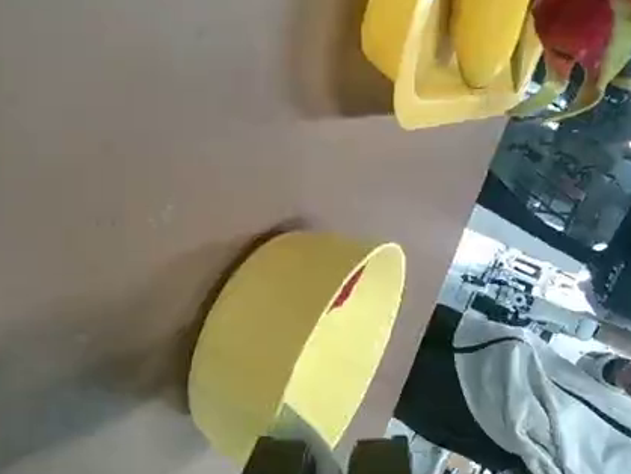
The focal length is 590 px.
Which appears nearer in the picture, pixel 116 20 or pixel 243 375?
pixel 116 20

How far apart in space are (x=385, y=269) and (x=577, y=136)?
3.111 ft

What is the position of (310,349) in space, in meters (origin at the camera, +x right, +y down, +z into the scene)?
(-0.002, 0.057, 0.294)

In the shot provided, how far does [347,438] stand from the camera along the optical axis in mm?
533

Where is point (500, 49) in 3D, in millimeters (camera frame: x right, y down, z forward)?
(97, -98, 304)

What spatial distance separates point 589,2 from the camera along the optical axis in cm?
29.7

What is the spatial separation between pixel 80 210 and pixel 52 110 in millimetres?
28

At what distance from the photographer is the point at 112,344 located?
0.19 m

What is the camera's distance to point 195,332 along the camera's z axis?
8.94 inches

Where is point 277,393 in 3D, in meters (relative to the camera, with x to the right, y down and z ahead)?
(-0.013, 0.052, 0.193)

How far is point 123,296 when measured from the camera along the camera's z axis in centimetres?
18.3

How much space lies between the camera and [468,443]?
110.6 centimetres

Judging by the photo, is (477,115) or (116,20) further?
(477,115)

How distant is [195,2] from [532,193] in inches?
41.32

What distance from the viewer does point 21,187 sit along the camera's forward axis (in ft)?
0.46

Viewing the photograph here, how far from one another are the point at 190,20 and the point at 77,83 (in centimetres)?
3.8

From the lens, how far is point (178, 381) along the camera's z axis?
231 millimetres

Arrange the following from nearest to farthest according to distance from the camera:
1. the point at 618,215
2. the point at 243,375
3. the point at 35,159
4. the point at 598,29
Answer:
the point at 35,159, the point at 243,375, the point at 598,29, the point at 618,215

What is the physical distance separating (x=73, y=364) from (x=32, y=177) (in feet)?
0.20

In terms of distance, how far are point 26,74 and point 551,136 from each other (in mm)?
1095

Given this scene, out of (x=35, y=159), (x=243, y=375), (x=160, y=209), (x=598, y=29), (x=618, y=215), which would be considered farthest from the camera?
(x=618, y=215)

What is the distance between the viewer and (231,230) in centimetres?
22.2

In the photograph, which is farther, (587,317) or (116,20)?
(587,317)
